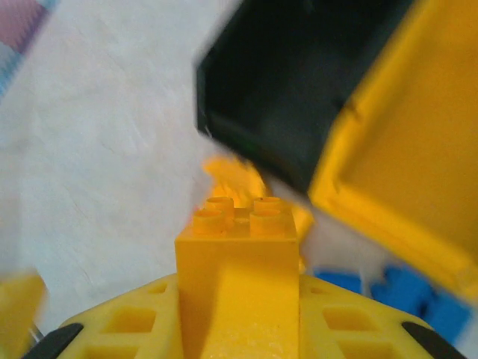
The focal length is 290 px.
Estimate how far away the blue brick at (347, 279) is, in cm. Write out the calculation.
Physical size ~ 2.8 cm
Endpoints: (322, 270), (361, 285)
Size in the image = sqrt((361 - 322)**2 + (285 - 270)**2) = 42 px
Depth = focal length * physical size / size in the image = 290 * 2.8 / 42 = 19.3 cm
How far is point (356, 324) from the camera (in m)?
0.064
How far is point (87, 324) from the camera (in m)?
0.064
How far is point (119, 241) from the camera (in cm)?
31.2
